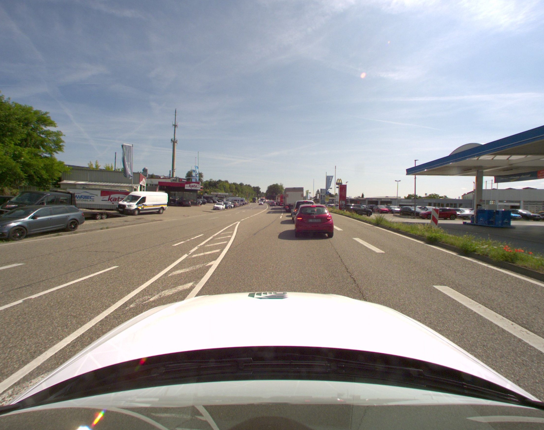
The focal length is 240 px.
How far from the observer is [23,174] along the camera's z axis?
2046 centimetres

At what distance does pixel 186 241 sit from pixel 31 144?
26668 mm

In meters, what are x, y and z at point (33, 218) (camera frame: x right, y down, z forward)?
(-11.56, 0.14, 11.13)

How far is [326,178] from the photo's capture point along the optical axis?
162 ft

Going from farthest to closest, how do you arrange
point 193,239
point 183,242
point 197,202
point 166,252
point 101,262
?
point 197,202 → point 193,239 → point 183,242 → point 166,252 → point 101,262

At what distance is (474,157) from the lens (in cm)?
1690

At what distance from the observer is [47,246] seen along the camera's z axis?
29.0ft

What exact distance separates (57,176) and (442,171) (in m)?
41.3

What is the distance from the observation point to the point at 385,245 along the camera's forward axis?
846 centimetres

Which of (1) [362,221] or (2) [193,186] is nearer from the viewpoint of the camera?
(1) [362,221]

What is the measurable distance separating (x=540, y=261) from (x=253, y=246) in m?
7.09

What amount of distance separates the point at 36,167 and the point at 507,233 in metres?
38.3

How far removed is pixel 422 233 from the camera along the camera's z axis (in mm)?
9945

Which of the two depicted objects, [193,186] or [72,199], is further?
[193,186]

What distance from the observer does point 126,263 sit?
6.23m

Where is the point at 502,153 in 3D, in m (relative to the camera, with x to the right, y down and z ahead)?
(14.93, -3.98, 15.75)

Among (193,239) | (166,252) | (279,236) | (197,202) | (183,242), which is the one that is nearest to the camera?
(166,252)

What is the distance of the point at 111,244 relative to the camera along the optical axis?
9.24 metres

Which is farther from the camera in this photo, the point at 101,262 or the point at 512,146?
the point at 512,146

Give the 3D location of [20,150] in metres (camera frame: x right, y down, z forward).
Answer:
(-23.26, -5.87, 20.87)

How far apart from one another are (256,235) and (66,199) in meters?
14.8

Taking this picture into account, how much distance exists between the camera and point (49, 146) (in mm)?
26098

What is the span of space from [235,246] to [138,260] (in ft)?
10.3
